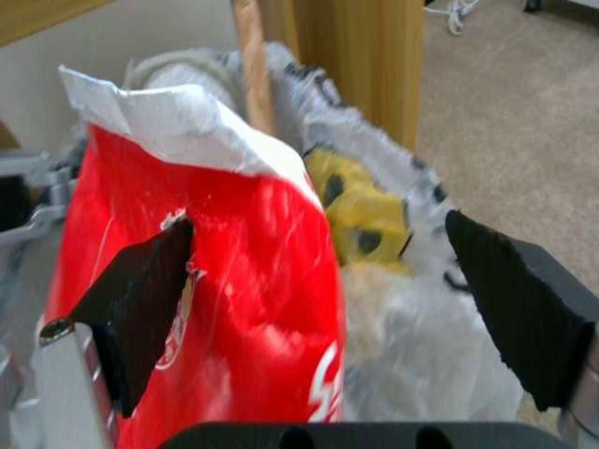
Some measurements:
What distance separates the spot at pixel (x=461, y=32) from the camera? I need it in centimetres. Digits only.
102.9
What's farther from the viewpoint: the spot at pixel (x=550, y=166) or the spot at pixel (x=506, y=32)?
spot at pixel (x=506, y=32)
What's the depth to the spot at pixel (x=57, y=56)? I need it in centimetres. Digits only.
72.3
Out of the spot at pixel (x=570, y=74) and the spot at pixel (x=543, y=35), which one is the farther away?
spot at pixel (x=543, y=35)
